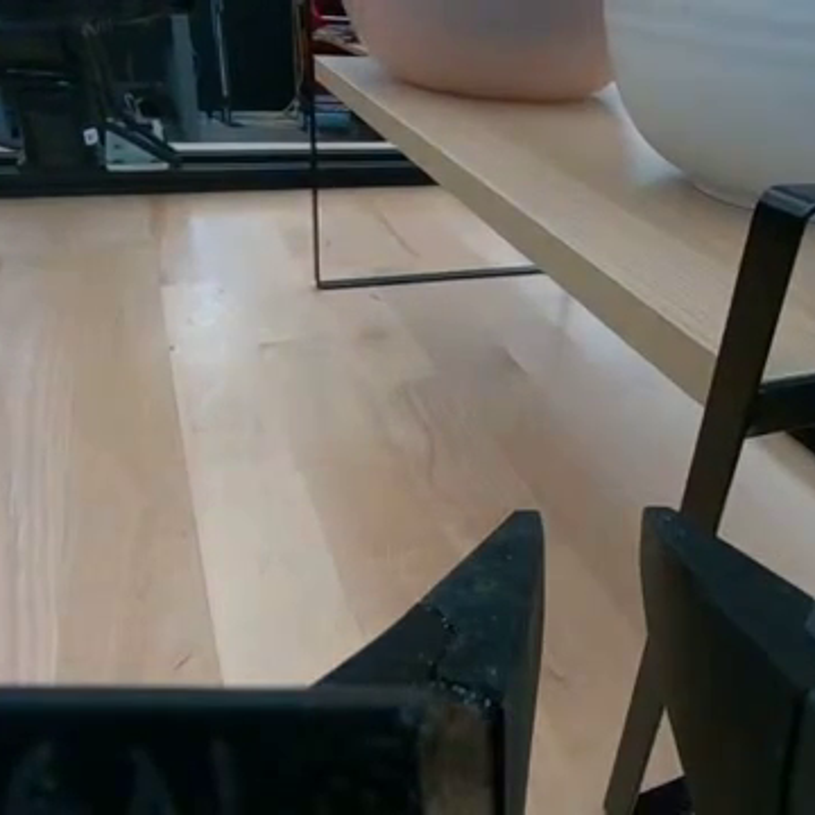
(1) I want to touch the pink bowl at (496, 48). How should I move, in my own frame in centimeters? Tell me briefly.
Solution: That's 2 cm to the left, 9 cm up and 26 cm forward.
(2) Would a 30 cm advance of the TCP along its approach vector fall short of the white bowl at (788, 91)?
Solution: No.
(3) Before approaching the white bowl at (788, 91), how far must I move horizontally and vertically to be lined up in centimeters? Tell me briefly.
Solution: I'd say 6 cm to the right and 7 cm up.
